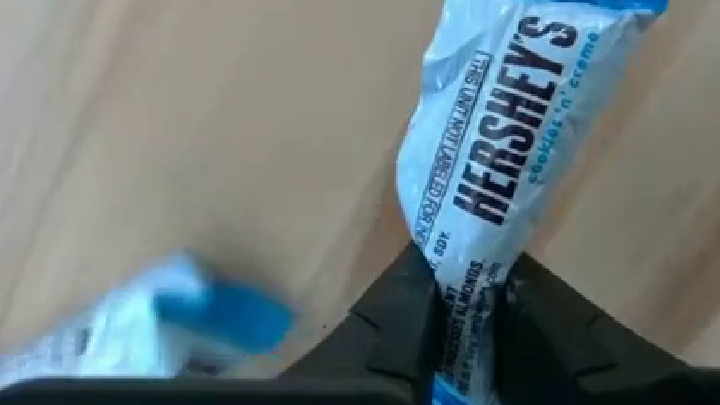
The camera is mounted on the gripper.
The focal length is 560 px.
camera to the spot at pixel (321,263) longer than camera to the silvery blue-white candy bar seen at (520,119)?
yes

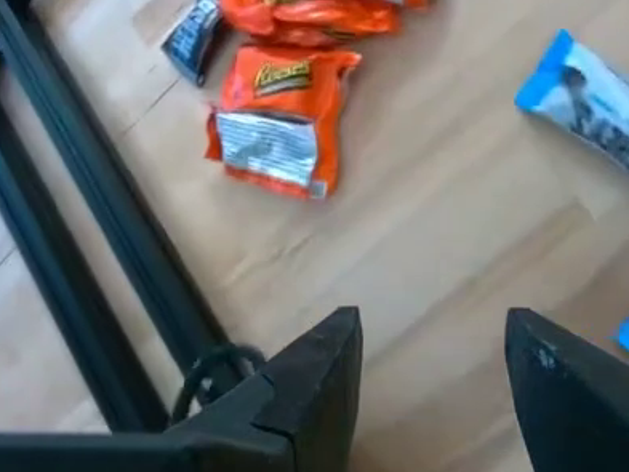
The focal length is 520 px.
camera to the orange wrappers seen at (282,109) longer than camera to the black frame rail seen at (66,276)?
no

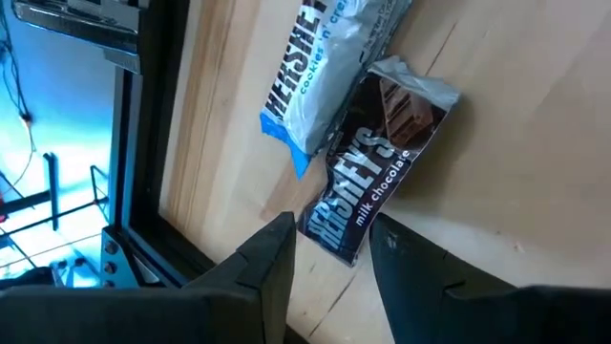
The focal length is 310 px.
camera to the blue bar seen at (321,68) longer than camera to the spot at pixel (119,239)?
no

